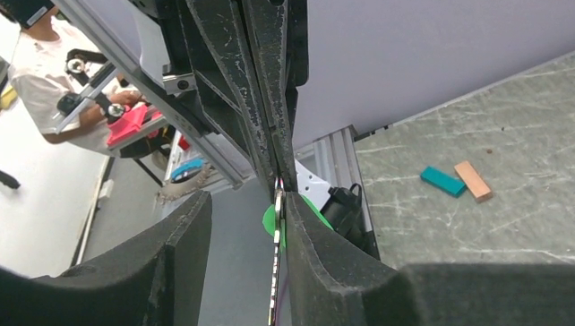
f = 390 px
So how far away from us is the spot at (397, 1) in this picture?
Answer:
Around 685mm.
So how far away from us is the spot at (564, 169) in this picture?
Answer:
Around 607mm.
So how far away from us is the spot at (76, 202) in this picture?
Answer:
Around 2760mm.
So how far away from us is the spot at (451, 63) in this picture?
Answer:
Around 774mm.
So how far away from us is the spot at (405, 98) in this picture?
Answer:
Around 832mm.
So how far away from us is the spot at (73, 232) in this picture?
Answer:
Around 2649mm.
